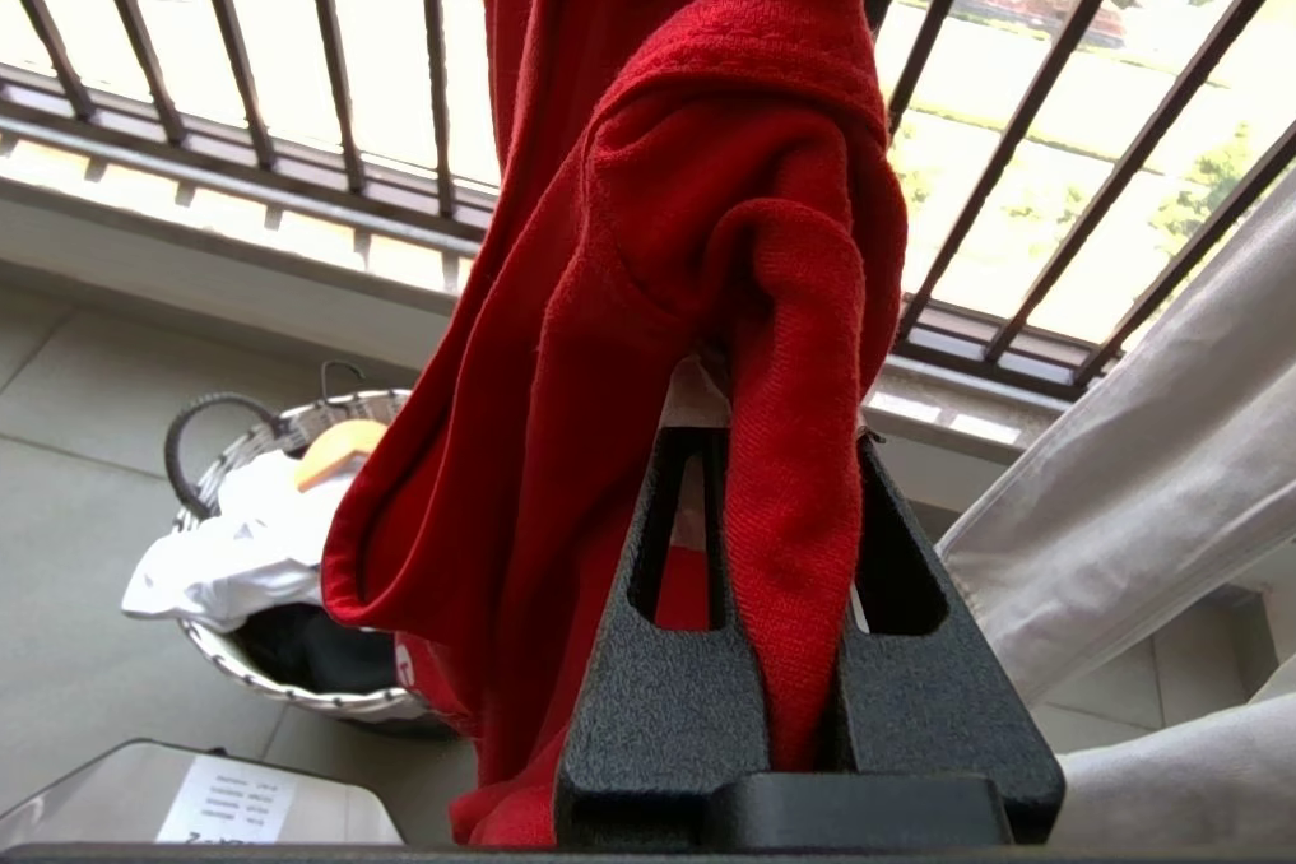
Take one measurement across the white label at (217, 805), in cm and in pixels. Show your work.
Real size: about 10.0 cm
Opposite edges: (175, 796), (283, 821)
Size in the image = sqrt((283 - 175)^2 + (821 - 796)^2) = 111 px
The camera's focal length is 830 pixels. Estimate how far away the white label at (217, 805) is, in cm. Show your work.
Depth = focal length * real size / size in the image = 830 * 10.0 / 111 = 74.8 cm
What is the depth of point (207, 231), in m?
1.107
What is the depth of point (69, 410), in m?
1.221
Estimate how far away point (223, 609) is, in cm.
77.6
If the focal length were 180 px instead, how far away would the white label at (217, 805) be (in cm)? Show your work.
Depth = focal length * real size / size in the image = 180 * 10.0 / 111 = 16.2 cm
